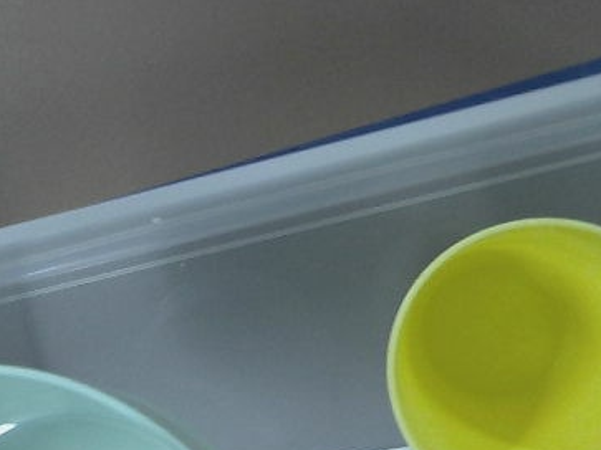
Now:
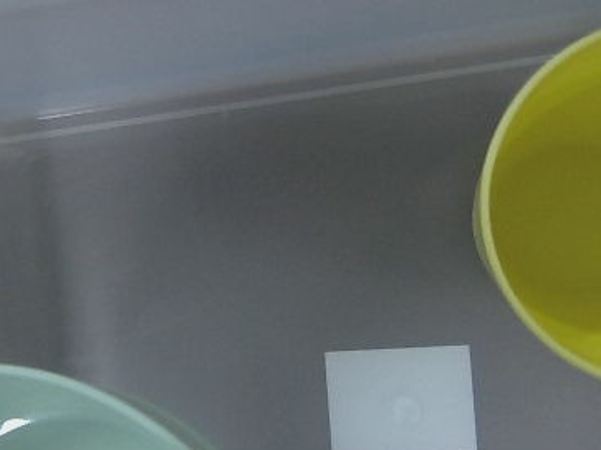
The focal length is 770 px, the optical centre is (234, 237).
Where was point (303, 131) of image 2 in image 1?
[256, 271]
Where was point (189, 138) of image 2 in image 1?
[157, 285]
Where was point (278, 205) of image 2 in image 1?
[242, 338]
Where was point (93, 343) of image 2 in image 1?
out of view
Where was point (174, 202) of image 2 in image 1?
[150, 343]
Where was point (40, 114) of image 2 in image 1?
[24, 276]
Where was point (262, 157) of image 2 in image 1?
[223, 297]
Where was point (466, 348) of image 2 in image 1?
[417, 448]
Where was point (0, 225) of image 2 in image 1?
out of view
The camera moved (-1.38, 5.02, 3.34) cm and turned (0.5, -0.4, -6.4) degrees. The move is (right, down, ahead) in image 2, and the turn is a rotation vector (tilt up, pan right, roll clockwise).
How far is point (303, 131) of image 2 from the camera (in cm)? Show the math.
Same point in image 1: (256, 271)
Lens distortion: small
Corrected for the turn = (256, 271) rotated by (-0.5, 0.4, 6.4) degrees = (257, 280)
Parallax in y = 280 - 131 = 149 px
Pixels from centre = 280 - 237 = 43 px
Depth = (focal length * move down - pixels from centre * move ahead) / parallax = (770 * 5.02 - 43 * 3.34) / 149 = (3865.4 - 143.62) / 149 = 3721.78 / 149 = 25.0 cm
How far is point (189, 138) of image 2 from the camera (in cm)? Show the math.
Same point in image 1: (157, 285)
Lens distortion: small
Corrected for the turn = (157, 285) rotated by (-0.5, 0.4, 6.4) degrees = (157, 283)
Parallax in y = 283 - 138 = 145 px
Pixels from centre = 283 - 237 = 46 px
Depth = (focal length * move down - pixels from centre * move ahead) / parallax = (770 * 5.02 - 46 * 3.34) / 145 = (3865.4 - 153.64) / 145 = 3711.76 / 145 = 25.6 cm
